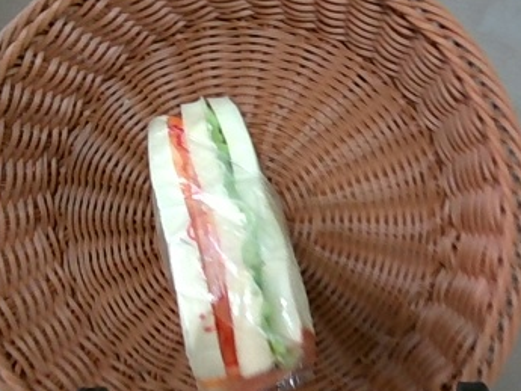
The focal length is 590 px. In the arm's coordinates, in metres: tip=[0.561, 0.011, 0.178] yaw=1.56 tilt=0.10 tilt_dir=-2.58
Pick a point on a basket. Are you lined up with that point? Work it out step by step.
Basket: pixel (438, 112)
Going straight down, the gripper lands at: (303, 291)
Error right in the image ≈ 0.065 m
Error up in the image ≈ 0.075 m
Image right, in the arm's axes = (cos(yaw), sin(yaw)) = (cos(1.56), sin(1.56)) = (0.011, 1.000)
Image up, in the arm's axes = (-sin(yaw), cos(yaw)) = (-1.000, 0.011)
Move = error right × image right + error up × image up = 0.065 × (0.011, 1.000) + 0.075 × (-1.000, 0.011) = (-0.074, 0.066) m
Goal = tip + move = (0.561, 0.011) + (-0.074, 0.066) = (0.487, 0.077) m
Length of the move = √((-0.074)² + 0.066²) = 0.099 m
Lined up (within 0.02 m)? 0.099 ≥ 0.02, so no
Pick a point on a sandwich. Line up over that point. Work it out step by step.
Sandwich: pixel (231, 254)
Going straight down, the gripper lands at: (303, 291)
Error right in the image ≈ -0.030 m
Error up in the image ≈ 0.015 m
Image right, in the arm's axes = (cos(yaw), sin(yaw)) = (cos(1.56), sin(1.56)) = (0.011, 1.000)
Image up, in the arm's axes = (-sin(yaw), cos(yaw)) = (-1.000, 0.011)
Move = error right × image right + error up × image up = -0.030 × (0.011, 1.000) + 0.015 × (-1.000, 0.011) = (-0.015, -0.030) m
Goal = tip + move = (0.561, 0.011) + (-0.015, -0.030) = (0.546, -0.019) m
Length of the move = √((-0.015)² + (-0.030)²) = 0.034 m
Already lined up (within 0.02 m)? 0.034 ≥ 0.02, so no
